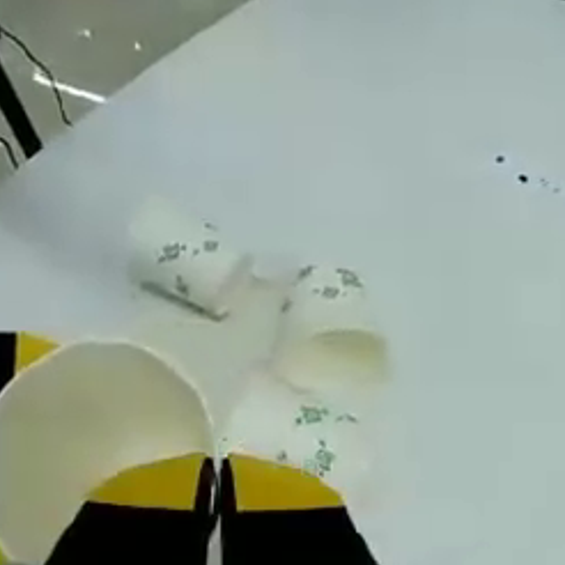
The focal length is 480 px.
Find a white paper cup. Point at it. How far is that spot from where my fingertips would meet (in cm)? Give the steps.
Where the fingertips would meet: pixel (251, 415), depth ≈ 12.8 cm
White paper cup: pixel (329, 345), depth ≈ 27.7 cm
Forward = object depth - fingertip depth = 27.7 - 12.8 = 14.9 cm
Right of the fingertips ≈ 5.9 cm
Down from the fingertips ≈ 2.1 cm
Distance = sqrt(forward^2 + right^2 + down^2) = sqrt(14.9^2 + 5.9^2 + 2.1^2) = 16.2 cm
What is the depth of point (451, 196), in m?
0.408
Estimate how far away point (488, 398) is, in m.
0.277
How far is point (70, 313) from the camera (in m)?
0.396
